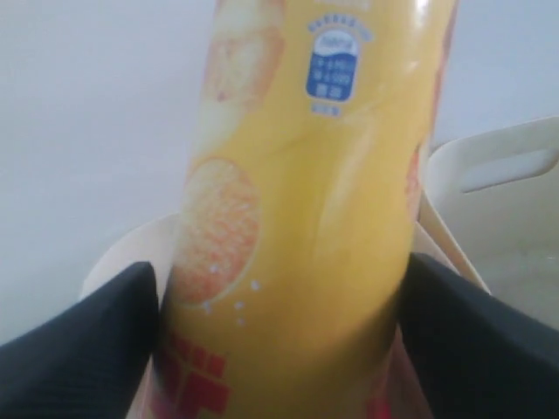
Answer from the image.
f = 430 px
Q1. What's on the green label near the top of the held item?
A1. The label is blue rather than green, and it has white markings on it.

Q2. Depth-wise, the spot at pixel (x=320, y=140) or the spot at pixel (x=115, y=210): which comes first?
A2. the spot at pixel (x=320, y=140)

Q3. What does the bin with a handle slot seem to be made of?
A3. It seems to be made of plastic.

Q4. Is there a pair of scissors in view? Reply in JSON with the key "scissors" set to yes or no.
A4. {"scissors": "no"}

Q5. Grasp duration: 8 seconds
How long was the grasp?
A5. The grasp lasted 8 seconds.

